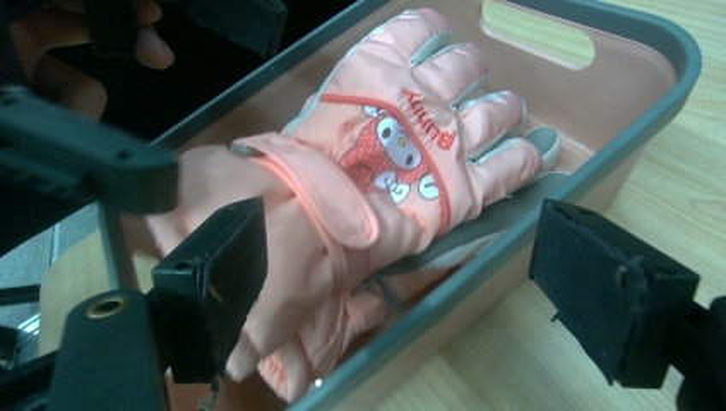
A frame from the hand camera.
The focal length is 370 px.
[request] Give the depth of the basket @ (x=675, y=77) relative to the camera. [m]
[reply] It's 0.155 m away.
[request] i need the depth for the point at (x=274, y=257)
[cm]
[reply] I'd say 12.3 cm.
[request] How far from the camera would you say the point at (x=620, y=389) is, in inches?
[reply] 6.6 in or so.
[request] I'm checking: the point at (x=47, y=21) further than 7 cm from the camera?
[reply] yep
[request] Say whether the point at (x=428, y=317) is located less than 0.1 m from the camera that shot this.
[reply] nope
